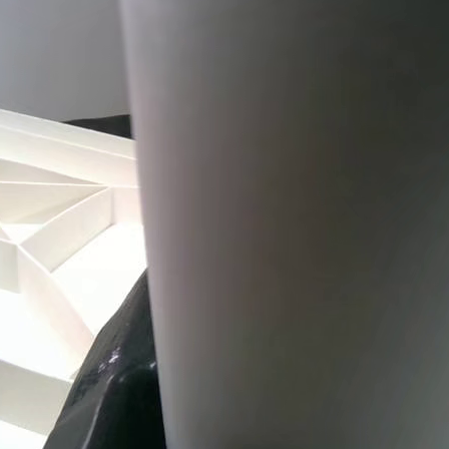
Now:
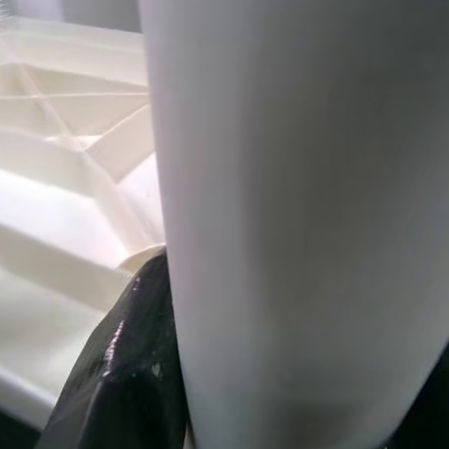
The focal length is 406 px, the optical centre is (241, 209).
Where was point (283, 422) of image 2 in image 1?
out of view
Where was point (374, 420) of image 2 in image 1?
out of view
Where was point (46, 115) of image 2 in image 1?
out of view
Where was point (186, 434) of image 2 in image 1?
out of view
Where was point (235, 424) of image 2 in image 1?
out of view
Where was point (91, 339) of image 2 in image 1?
on the gripper
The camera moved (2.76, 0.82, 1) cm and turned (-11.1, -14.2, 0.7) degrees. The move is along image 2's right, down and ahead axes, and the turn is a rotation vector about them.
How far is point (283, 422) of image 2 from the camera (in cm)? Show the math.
Same point in image 1: out of view, so can't triangulate
Depth ≈ 5.6 cm
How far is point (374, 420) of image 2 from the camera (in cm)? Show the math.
Same point in image 1: out of view, so can't triangulate
Depth ≈ 5.7 cm
